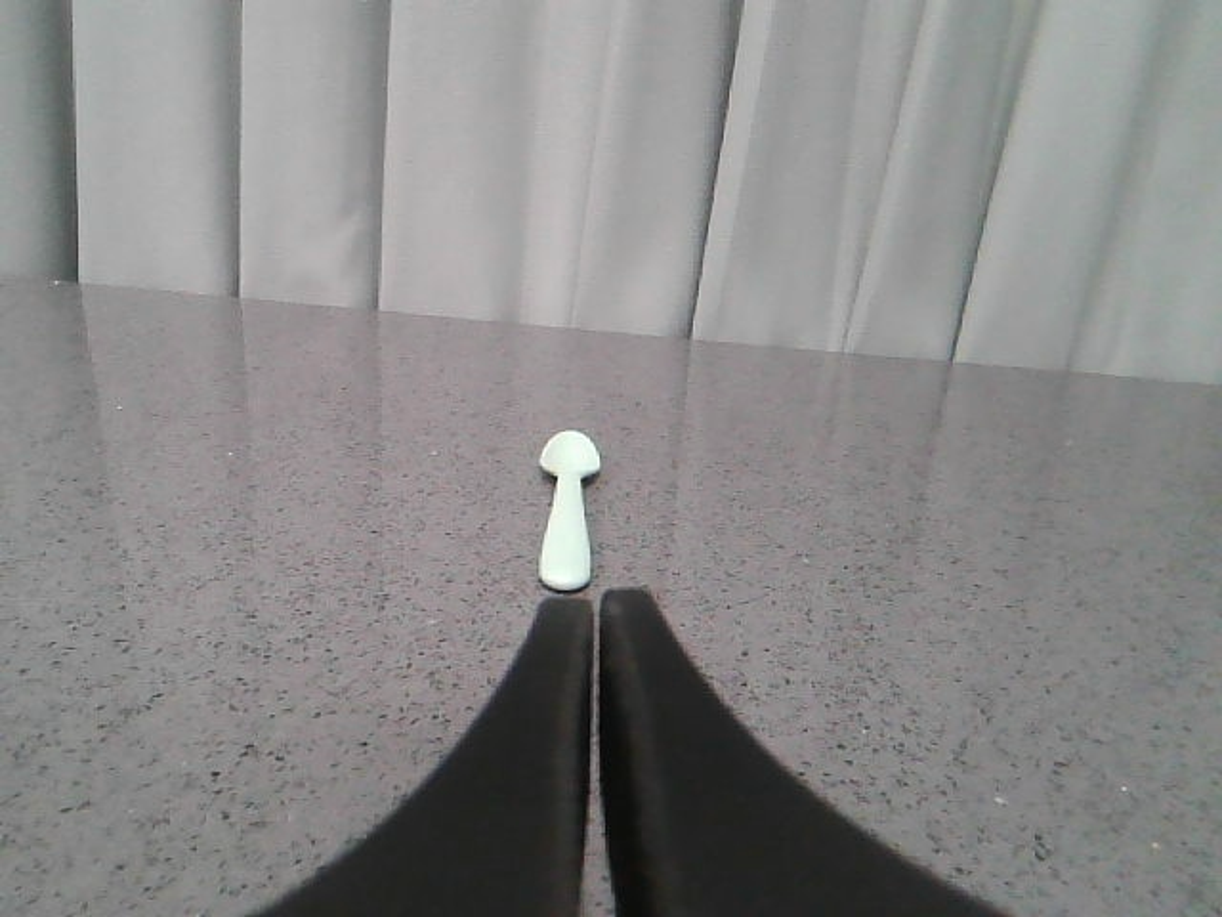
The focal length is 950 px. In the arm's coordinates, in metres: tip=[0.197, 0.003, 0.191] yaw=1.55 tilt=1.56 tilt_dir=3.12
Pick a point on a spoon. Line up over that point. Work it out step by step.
Spoon: pixel (569, 457)
Where the gripper would land: below the picture
Gap right in the picture ≈ 0.015 m
Gap up in the picture ≈ 0.356 m
Picture right, in the arm's axes = (cos(yaw), sin(yaw)) = (cos(1.55), sin(1.55)) = (0.021, 1.000)
Picture up, in the arm's axes = (-sin(yaw), cos(yaw)) = (-1.000, 0.021)
Move = gap right × picture right + gap up × picture up = 0.015 × (0.021, 1.000) + 0.356 × (-1.000, 0.021) = (-0.356, 0.022) m
Target = tip + move = (0.197, 0.003) + (-0.356, 0.022) = (-0.159, 0.025) m
Distance to move = √((-0.356)² + 0.022²) = 0.357 m
Lined up already (within 0.02 m)? 0.357 ≥ 0.02, so no
